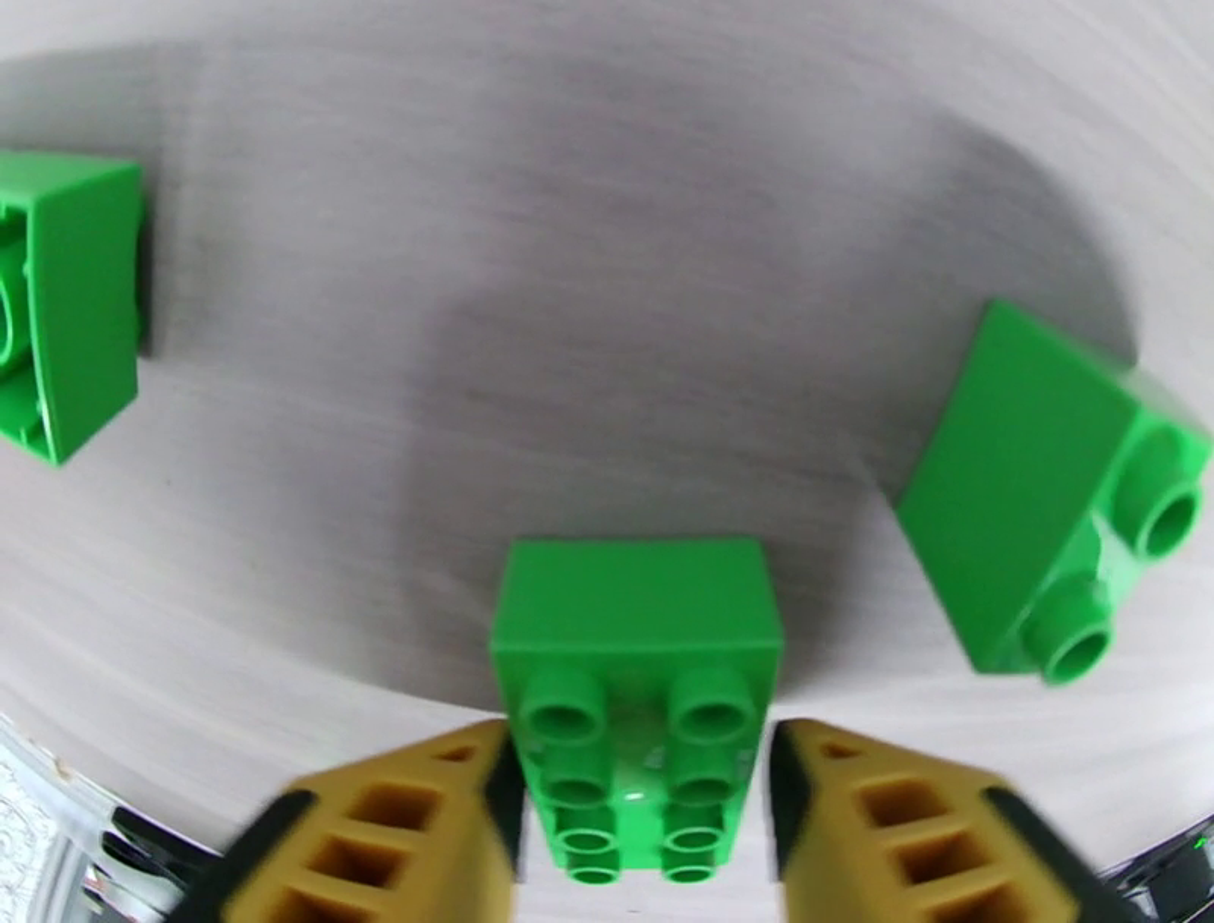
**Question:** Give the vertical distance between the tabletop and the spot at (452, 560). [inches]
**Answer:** 0.0in

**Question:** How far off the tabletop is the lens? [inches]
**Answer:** 2.5in

